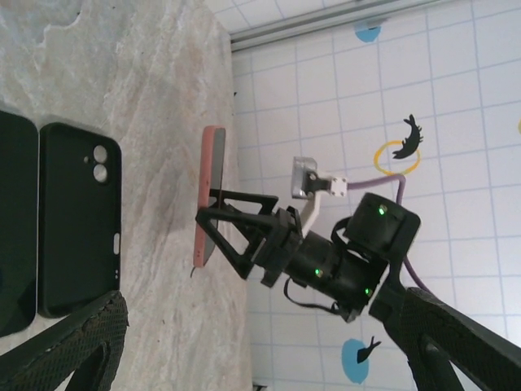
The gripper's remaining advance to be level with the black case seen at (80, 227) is fifteen centimetres.
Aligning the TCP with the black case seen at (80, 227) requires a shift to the left.
